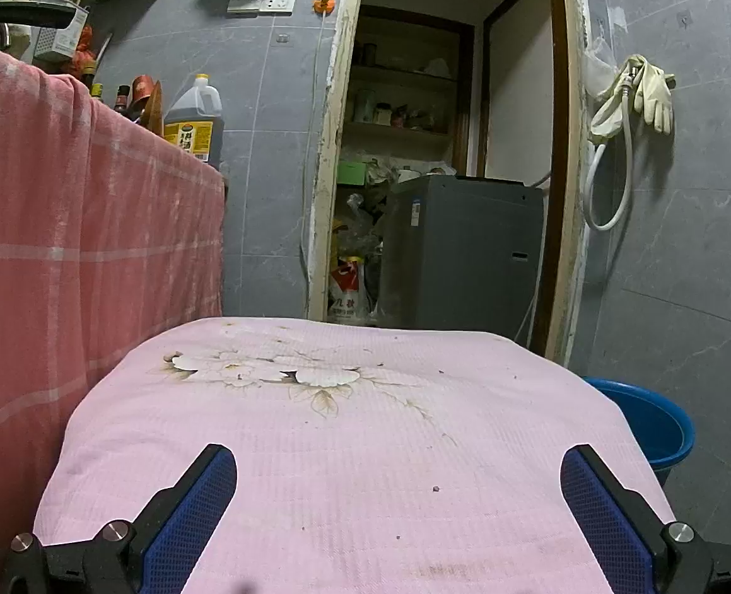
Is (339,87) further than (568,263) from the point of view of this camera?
No

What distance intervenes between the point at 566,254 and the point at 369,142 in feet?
4.750

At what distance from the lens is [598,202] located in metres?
0.964

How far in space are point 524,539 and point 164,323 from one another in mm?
513

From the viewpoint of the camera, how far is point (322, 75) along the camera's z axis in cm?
83.2

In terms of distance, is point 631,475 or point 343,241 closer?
point 631,475

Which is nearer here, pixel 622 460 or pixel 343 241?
pixel 622 460

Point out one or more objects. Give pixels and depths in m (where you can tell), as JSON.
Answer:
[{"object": "doorway", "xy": [443, 133], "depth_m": 2.144}, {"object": "red checked cloth", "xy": [14, 241]}, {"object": "hose", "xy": [628, 145], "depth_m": 0.805}, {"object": "grey appliance", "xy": [462, 247], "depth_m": 1.331}, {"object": "oil jug", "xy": [197, 121], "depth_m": 0.726}]

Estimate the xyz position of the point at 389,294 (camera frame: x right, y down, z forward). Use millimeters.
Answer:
(102, -12, 1658)

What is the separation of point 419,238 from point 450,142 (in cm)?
114.7

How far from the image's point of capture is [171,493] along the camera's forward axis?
0.078 metres

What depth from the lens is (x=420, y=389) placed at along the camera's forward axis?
0.283 metres

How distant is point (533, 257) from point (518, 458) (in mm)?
1346

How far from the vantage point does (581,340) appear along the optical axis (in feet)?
3.418

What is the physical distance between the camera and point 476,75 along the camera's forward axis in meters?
1.996

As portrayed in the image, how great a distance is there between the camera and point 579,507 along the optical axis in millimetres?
83

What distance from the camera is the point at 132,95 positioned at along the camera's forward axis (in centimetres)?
72.4

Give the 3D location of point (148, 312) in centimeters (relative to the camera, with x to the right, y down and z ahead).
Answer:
(-27.7, 1.3, 43.9)
